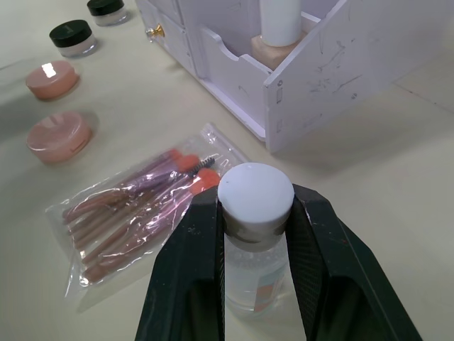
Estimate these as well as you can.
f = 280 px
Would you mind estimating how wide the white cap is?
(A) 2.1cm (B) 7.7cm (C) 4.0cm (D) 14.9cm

(A) 2.1cm

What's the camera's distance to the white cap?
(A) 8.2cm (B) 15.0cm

(A) 8.2cm

